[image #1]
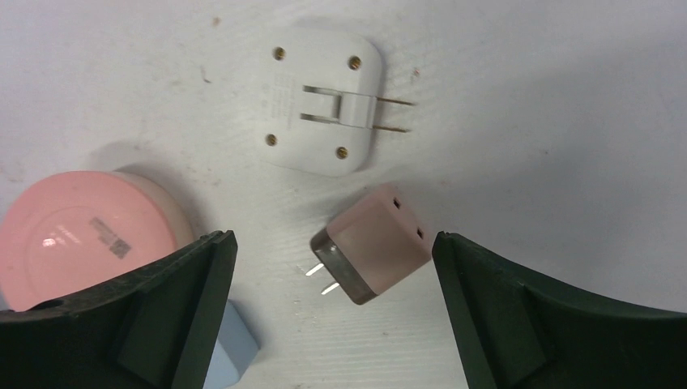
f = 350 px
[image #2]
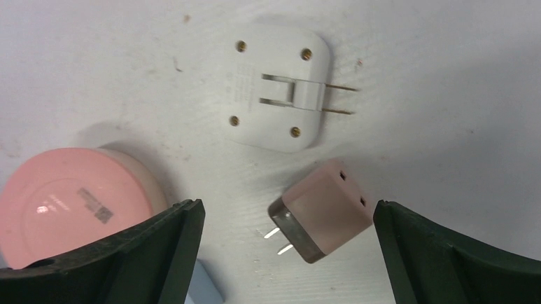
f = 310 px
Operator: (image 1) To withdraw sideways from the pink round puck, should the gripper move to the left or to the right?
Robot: Right
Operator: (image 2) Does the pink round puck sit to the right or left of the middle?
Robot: Left
